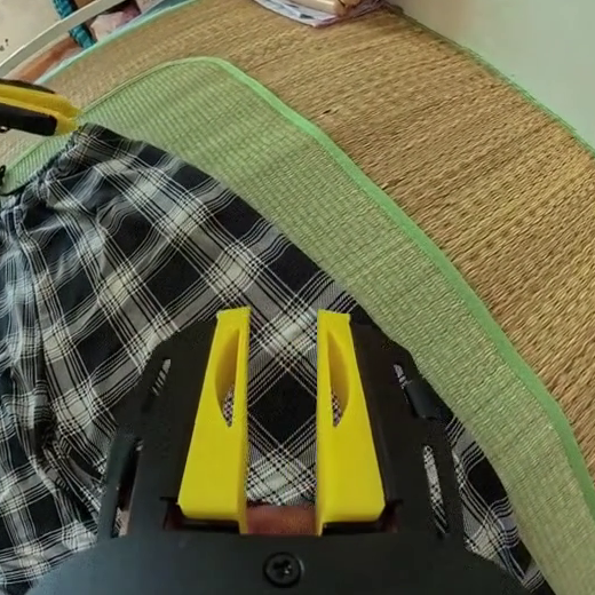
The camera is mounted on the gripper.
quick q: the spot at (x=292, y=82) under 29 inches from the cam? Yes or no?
Yes

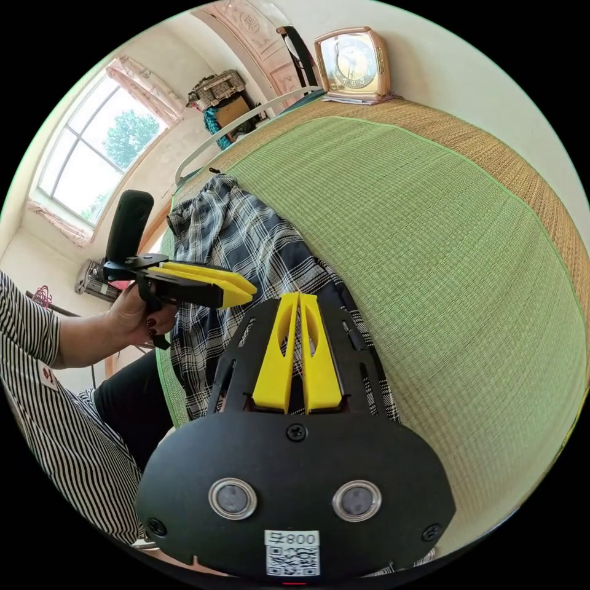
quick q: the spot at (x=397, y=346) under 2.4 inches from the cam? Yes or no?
No

